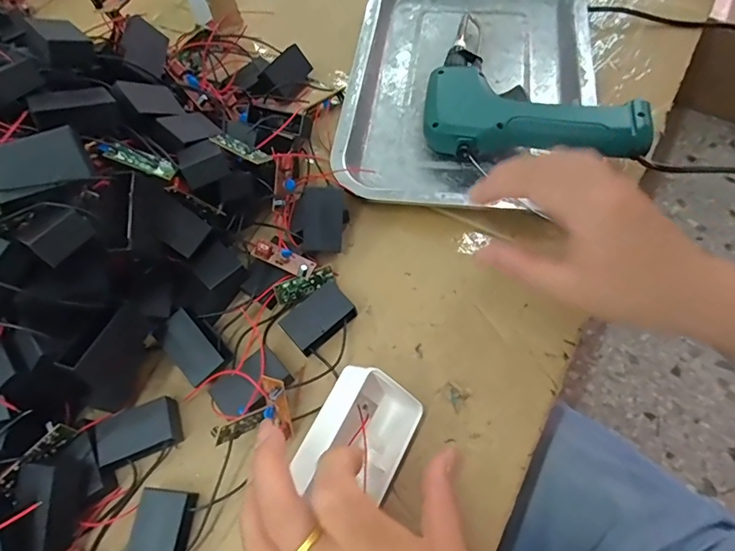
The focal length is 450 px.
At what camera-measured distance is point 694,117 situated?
139.0 centimetres

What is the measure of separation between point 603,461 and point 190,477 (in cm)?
35.0

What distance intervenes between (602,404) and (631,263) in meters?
0.944

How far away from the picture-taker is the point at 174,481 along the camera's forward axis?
28.9 cm

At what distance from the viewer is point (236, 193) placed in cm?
33.9

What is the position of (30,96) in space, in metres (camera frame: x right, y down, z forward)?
(-0.216, -0.115, 0.292)

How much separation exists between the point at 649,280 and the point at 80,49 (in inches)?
15.58

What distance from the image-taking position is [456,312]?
32.5 cm

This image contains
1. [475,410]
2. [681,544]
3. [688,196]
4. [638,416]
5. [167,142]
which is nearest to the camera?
[475,410]

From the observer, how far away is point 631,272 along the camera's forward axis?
0.806 ft

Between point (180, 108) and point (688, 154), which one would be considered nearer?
point (180, 108)

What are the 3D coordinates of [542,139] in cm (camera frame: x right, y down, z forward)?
(13.3, -10.3, 34.6)

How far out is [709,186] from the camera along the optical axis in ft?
4.273

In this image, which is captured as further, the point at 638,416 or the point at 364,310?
the point at 638,416

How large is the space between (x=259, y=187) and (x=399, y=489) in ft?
0.758

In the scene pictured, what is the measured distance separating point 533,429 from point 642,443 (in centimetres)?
89.4

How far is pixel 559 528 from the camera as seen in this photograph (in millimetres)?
395

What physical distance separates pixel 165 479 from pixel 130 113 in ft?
0.817

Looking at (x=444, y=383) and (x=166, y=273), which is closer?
(x=444, y=383)

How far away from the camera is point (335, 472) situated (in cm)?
19.0

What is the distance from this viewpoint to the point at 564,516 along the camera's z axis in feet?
1.286

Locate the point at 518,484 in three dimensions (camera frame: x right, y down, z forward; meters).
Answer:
(0.090, 0.125, 0.272)

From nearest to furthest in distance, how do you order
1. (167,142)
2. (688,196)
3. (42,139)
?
1. (42,139)
2. (167,142)
3. (688,196)
